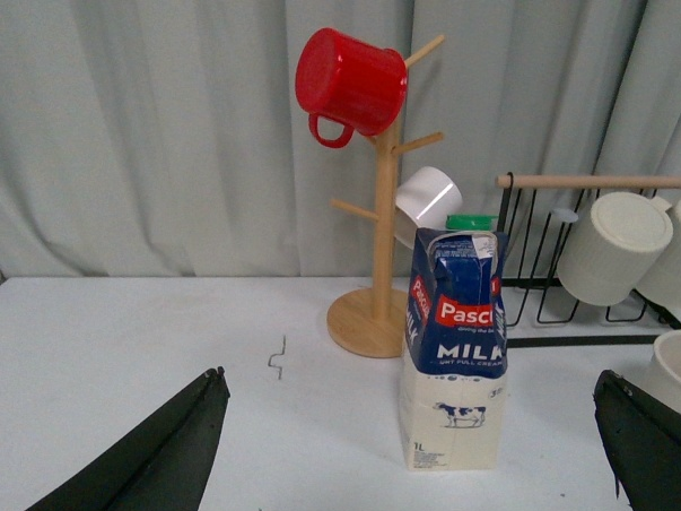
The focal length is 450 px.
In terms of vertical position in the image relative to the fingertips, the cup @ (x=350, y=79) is further up.
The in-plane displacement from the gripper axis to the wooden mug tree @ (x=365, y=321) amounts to 0.004 m left and 0.233 m down.
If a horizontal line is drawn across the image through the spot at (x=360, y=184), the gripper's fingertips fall below it.
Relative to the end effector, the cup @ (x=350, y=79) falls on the left.
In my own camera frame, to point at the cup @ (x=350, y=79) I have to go up.
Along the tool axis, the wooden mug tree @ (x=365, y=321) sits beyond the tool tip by 0.346 m.
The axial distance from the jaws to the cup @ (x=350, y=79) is 0.289 m.
